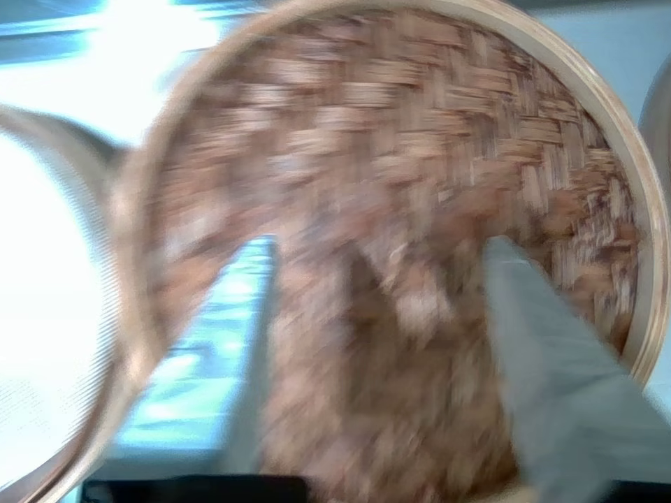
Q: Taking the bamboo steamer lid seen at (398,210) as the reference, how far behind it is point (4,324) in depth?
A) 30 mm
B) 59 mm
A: B
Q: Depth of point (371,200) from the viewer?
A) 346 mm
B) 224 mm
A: B
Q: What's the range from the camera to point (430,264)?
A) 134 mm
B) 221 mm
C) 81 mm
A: B
